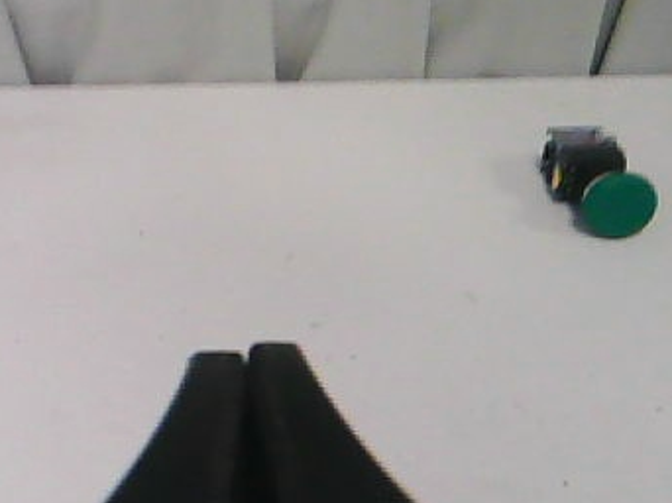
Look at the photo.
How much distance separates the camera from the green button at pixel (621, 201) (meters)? 0.50
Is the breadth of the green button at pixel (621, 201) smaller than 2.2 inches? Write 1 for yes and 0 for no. 1
